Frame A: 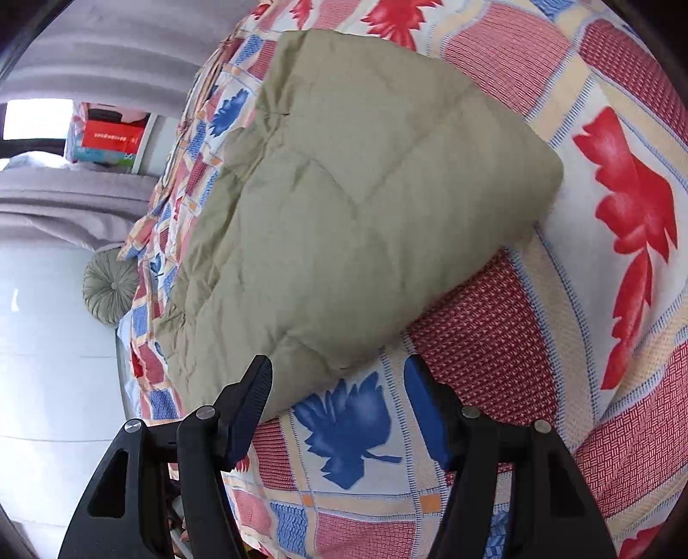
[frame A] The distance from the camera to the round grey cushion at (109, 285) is 868 mm.
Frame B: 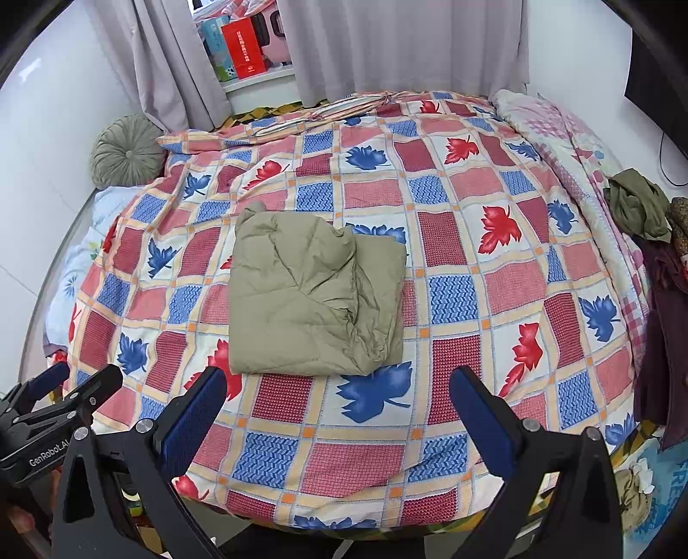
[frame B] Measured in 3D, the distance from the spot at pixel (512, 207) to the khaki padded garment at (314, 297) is 543 mm.
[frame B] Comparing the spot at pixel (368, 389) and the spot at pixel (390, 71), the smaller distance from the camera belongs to the spot at pixel (368, 389).
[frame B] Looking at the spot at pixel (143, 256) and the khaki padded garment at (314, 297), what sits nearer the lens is the khaki padded garment at (314, 297).
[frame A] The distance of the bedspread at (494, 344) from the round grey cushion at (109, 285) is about 1345 mm.
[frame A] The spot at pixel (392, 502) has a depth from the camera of 173 mm.
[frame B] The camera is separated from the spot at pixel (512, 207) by 534 mm.
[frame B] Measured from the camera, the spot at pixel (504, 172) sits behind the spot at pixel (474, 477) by 306 mm.
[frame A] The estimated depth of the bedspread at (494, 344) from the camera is 142 mm.
